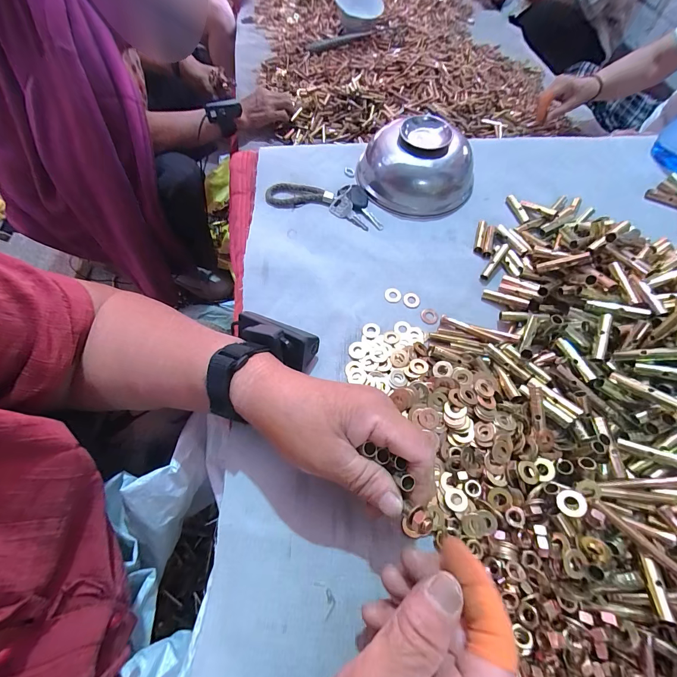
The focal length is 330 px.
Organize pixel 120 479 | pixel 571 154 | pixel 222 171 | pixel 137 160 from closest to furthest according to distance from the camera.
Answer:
pixel 120 479 < pixel 571 154 < pixel 137 160 < pixel 222 171

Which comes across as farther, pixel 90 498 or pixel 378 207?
pixel 378 207

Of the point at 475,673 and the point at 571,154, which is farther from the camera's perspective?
the point at 571,154

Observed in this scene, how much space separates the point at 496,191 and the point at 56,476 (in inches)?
20.41

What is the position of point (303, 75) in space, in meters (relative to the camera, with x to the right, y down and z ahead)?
(-0.091, -0.677, 0.854)

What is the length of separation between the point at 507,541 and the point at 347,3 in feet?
4.015

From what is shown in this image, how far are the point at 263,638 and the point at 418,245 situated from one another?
1.187ft

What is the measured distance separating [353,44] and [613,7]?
1161 millimetres

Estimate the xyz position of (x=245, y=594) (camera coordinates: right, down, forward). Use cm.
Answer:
(-6.3, 17.2, 22.4)

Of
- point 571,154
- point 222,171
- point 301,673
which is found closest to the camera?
point 301,673

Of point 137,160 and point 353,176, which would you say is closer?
point 353,176

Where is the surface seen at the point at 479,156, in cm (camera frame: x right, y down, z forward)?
(18.8, -24.3, 44.3)

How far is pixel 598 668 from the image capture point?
19.2cm

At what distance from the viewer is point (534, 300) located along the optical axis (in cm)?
32.6

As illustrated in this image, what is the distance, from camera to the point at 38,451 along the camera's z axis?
0.214 meters

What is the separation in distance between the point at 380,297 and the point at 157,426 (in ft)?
0.845

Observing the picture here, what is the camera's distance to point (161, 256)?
2.747ft

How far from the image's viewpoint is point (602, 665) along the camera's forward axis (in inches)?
7.62

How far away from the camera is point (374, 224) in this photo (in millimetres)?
385

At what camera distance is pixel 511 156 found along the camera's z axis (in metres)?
0.444

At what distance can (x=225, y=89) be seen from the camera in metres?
0.803

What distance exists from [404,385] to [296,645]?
0.191 m

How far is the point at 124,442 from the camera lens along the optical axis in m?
0.323
